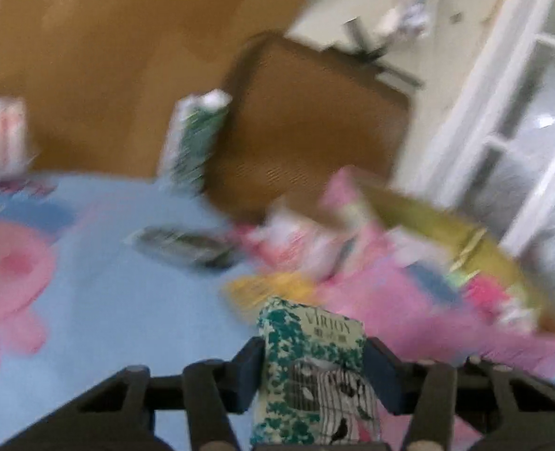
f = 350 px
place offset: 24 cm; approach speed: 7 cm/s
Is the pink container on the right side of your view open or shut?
Open

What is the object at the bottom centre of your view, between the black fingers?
It is a small pack with a green and white pattern.

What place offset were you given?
The place offset is 24 cm.

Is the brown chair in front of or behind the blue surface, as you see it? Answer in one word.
Behind

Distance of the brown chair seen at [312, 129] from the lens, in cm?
The depth is 51.7cm.

